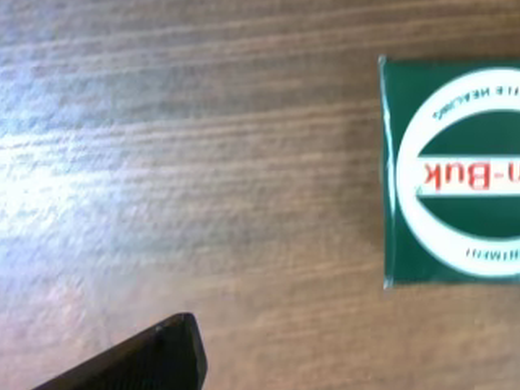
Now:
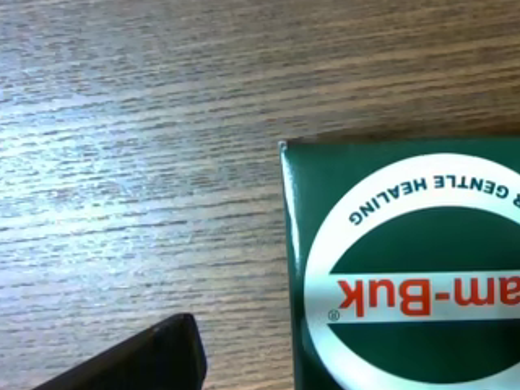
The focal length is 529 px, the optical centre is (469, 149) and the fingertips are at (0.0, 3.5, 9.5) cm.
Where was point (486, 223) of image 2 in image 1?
out of view
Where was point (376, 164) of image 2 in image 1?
[453, 75]
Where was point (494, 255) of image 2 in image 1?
out of view
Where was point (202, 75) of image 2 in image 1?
[293, 11]
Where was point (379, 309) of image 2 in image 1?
[452, 184]
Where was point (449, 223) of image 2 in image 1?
[505, 121]
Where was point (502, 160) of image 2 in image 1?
out of view
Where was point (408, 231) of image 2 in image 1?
[475, 126]
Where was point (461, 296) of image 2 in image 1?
[513, 176]
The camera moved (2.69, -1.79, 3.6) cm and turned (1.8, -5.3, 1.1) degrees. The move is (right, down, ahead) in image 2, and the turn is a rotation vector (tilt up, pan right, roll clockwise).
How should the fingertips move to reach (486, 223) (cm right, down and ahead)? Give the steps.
Same point in image 1: out of view, so can't triangulate
Estimated depth ≈ 10.6 cm
Right of the camera = (x - centre x) × depth / focal length = (486 - 469) × 10.6 / 529 = 0.3 cm
Down from the camera = (y - centre y) × depth / focal length = (223 - 149) × 10.6 / 529 = 1.5 cm
From the fingertips = (right, down, depth) - fingertips = (0.3, 1.5, 10.6) - (0.0, 3.5, 9.5) = (0.3, -2.0, 1.1) cm
Between the fingers? no
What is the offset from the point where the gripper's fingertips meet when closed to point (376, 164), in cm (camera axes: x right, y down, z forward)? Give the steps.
Same point in image 1: (453, 75)
Lens distortion: small
Corrected for the turn = (453, 75) rotated by (-1.8, 5.3, -1.1) degrees = (501, 92)
Parallax in x = 501 - 376 = 125 px
Pixels from centre = 501 - 469 = 32 px
Depth = (focal length × move right - pixels from centre × move ahead) / parallax = (529 × 2.69 - 32 × 3.6) / 125 = (1423.01 - 115.2) / 125 = 1307.81 / 125 = 10.5 cm
Right of the camera = (x - centre x) × depth / focal length = (376 - 469) × 10.5 / 529 = -1.8 cm
Down from the camera = (y - centre y) × depth / focal length = (164 - 149) × 10.5 / 529 = 0.3 cm
From the fingertips = (right, down, depth) - fingertips = (-1.8, 0.3, 10.5) - (0.0, 3.5, 9.5) = (-1.8, -3.2, 1.0) cm
Between the fingers? no
